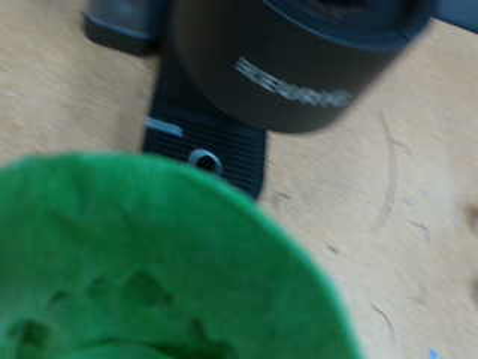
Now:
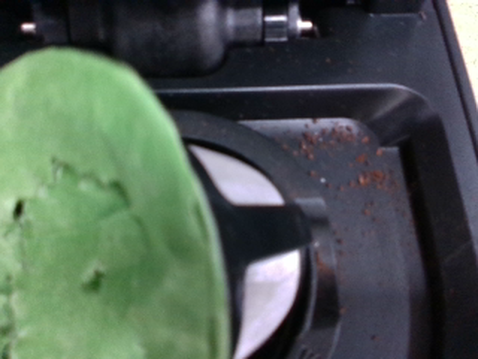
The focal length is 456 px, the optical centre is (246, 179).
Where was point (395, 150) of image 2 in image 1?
out of view
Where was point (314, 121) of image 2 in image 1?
out of view
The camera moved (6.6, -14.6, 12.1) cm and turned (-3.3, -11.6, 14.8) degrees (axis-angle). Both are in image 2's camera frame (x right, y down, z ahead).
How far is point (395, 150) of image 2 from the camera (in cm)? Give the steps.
Same point in image 1: out of view, so can't triangulate
Depth ~ 9.4 cm
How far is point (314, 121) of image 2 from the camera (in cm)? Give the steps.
Same point in image 1: out of view, so can't triangulate
Depth ~ 9.6 cm
